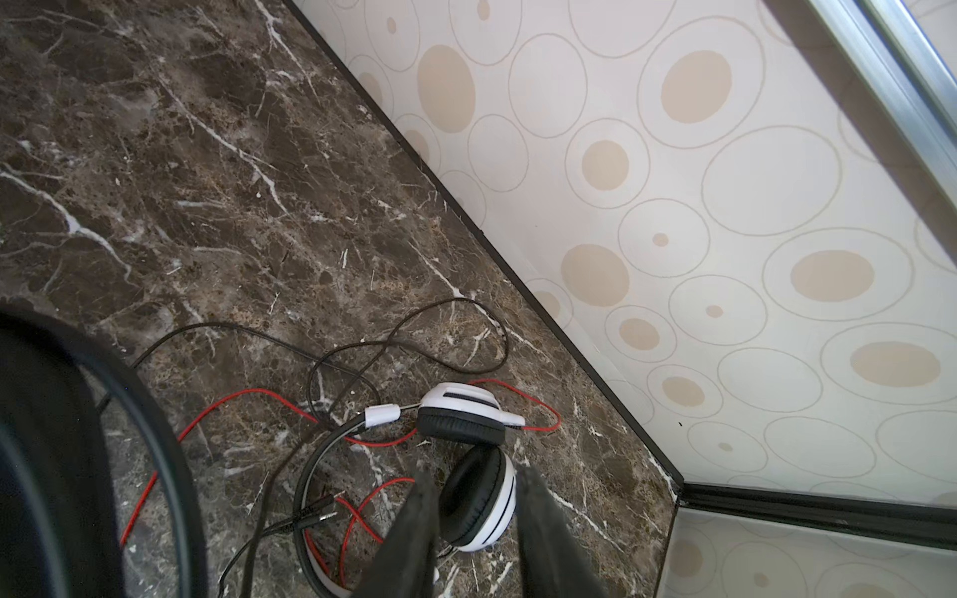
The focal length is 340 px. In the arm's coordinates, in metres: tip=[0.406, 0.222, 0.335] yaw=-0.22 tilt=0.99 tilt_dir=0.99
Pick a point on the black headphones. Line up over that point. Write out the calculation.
Black headphones: pixel (463, 416)
Where the gripper would land: (329, 468)
Offset right in the picture ≈ 0.108 m
Offset up in the picture ≈ 0.044 m
Picture right, in the arm's axes = (cos(yaw), sin(yaw)) = (cos(-0.22), sin(-0.22)) = (0.976, -0.218)
Picture up, in the arm's axes = (-sin(yaw), cos(yaw)) = (0.218, 0.976)
Move = offset right · picture right + offset up · picture up = 0.108 · (0.976, -0.218) + 0.044 · (0.218, 0.976) = (0.115, 0.019) m
Goal = tip + move = (0.406, 0.222) + (0.115, 0.019) = (0.521, 0.241) m
Distance to move = √(0.115² + 0.019²) = 0.117 m
Lined up to begin with (within 0.02 m)? 0.117 ≥ 0.02, so no
